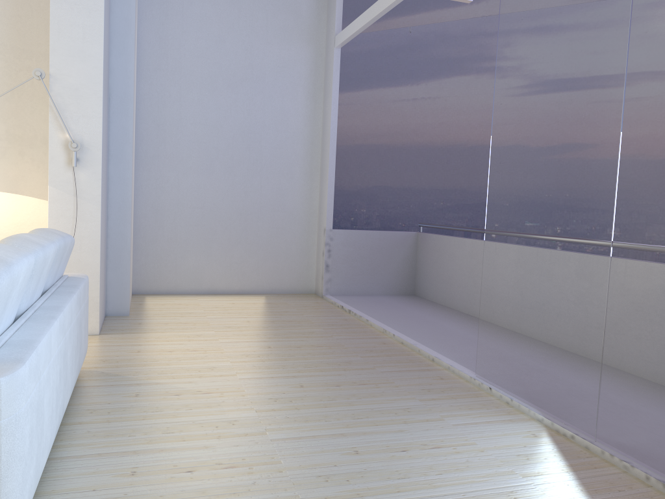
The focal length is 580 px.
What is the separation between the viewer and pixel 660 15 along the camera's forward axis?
231cm

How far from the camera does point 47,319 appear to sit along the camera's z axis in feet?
6.96

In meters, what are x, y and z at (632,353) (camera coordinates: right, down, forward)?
(1.25, 0.44, 2.40)

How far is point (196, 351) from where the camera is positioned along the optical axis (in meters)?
3.94

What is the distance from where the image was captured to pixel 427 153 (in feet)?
30.6

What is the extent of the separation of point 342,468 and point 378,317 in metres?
3.04

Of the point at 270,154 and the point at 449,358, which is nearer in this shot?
the point at 449,358

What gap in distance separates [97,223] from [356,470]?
2851 millimetres

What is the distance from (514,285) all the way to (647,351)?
36.0 inches

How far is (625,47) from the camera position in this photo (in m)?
2.47

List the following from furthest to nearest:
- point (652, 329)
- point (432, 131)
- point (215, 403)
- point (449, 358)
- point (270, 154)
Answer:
point (432, 131), point (270, 154), point (449, 358), point (215, 403), point (652, 329)

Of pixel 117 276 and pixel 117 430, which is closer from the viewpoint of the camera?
pixel 117 430

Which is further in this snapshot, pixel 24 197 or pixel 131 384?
pixel 24 197

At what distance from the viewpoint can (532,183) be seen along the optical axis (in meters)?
3.05

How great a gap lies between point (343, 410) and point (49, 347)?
4.91 feet

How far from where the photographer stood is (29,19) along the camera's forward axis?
15.0ft

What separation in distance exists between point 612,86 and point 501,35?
1.00m

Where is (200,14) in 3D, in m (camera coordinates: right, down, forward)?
(-1.40, -2.49, 6.10)

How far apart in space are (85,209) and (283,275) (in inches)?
111

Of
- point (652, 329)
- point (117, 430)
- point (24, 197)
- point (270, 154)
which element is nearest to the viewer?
point (652, 329)

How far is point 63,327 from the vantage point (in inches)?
90.6

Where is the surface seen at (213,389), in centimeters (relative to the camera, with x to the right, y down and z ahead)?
(-65, 77, 317)

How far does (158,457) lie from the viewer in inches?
90.9
